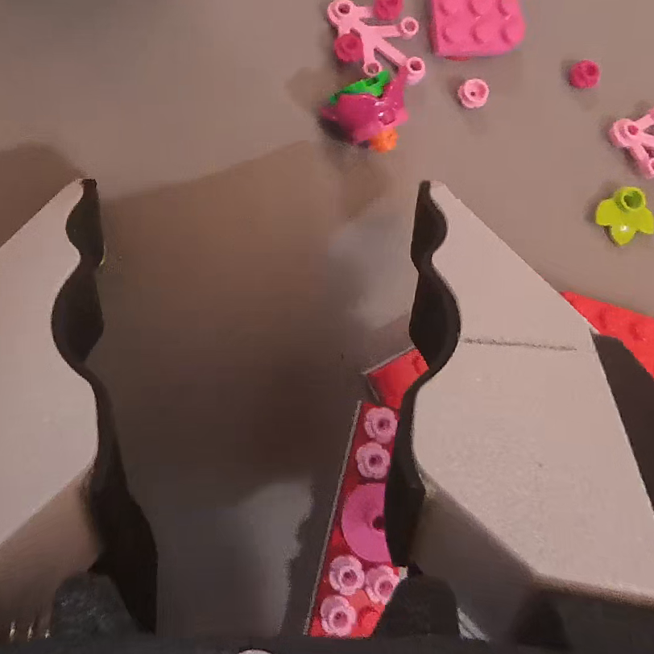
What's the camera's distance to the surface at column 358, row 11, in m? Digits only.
0.163

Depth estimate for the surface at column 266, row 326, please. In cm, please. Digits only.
15.7

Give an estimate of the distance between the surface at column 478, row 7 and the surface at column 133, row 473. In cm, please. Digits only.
14.4

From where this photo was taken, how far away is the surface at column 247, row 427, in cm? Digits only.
15.5

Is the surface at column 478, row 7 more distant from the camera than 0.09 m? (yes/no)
yes

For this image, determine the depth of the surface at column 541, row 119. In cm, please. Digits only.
17.5

